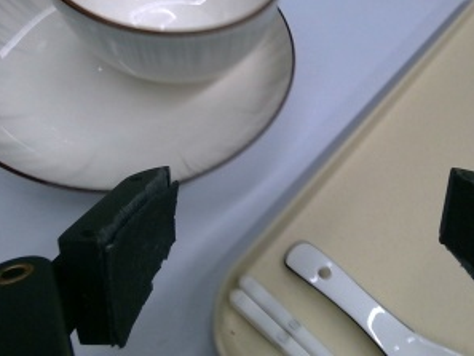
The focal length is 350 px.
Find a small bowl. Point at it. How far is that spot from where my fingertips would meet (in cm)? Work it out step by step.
Where the fingertips would meet: pixel (307, 187), depth ≈ 11.4 cm
Small bowl: pixel (171, 40), depth ≈ 14.2 cm
Forward = object depth − fingertip depth = 14.2 − 11.4 = 2.8 cm
Right of the fingertips ≈ -5.3 cm
Down from the fingertips ≈ -5.8 cm
Total distance = √(forward² + right² + down²) = √(2.8² + (-5.3)² + (-5.8)²) = 8.3 cm
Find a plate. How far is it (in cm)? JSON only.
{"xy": [77, 125], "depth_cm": 18.7}
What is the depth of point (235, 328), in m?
0.163
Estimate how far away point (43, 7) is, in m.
0.209
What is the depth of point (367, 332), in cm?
16.7
